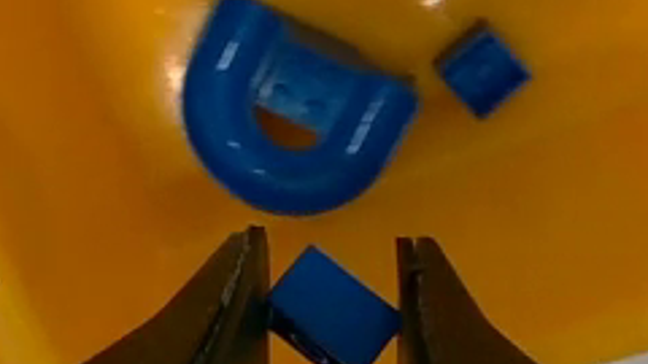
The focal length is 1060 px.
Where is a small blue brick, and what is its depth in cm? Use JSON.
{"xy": [330, 314], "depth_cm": 14.0}
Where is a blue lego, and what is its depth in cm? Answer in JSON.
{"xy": [257, 63], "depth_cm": 22.5}
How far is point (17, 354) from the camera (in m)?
0.17
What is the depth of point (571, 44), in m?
0.24
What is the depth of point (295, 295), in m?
0.14
